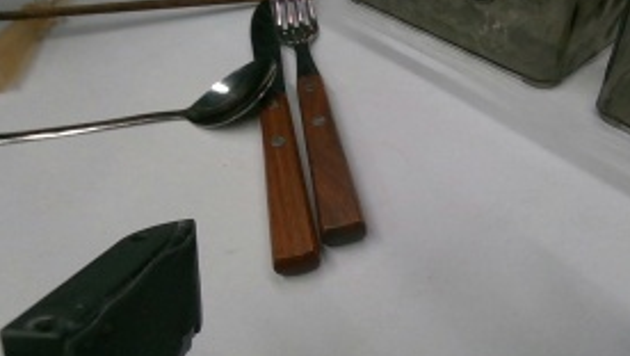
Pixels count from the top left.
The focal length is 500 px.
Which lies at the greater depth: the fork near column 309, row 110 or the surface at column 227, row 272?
the fork near column 309, row 110

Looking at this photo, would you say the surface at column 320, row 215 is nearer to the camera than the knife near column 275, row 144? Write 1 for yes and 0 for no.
1

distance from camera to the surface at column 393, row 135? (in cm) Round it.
21 centimeters

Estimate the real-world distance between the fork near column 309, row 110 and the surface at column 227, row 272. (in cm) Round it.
8 centimeters

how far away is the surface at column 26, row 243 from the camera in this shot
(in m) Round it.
0.21 meters

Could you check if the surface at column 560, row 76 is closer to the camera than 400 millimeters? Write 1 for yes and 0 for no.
1

